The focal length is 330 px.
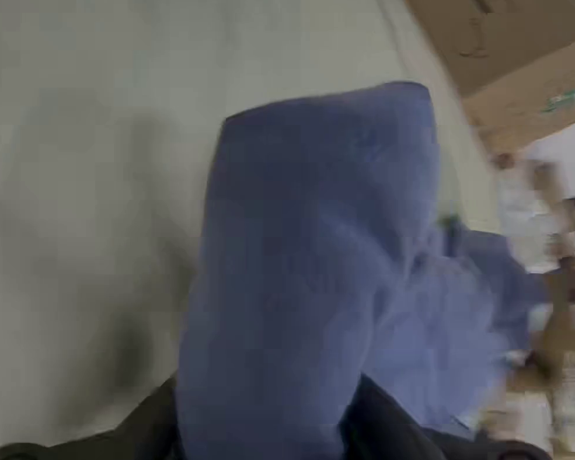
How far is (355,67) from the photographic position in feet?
0.953

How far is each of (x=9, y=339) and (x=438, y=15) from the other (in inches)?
43.98

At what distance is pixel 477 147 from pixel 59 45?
791 mm

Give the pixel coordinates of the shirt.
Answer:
[309, 239]

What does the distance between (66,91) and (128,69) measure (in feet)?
0.104

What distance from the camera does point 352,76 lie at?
0.917ft

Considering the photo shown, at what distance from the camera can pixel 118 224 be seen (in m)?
0.107

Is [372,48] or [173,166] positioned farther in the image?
[372,48]

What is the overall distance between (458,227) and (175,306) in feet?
1.074

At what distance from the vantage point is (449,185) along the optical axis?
37.7 cm

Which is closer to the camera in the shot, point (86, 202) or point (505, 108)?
point (86, 202)

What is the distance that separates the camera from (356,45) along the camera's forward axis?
0.318 meters

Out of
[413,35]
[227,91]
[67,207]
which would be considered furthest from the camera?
[413,35]

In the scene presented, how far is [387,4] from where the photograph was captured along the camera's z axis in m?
0.561

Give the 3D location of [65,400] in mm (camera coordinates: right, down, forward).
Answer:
(-67, 55, 80)

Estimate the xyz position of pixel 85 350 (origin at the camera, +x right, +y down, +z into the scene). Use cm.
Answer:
(-6.3, 4.0, 8.9)

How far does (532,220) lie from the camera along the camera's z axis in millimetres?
730

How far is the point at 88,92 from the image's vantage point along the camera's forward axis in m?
0.107
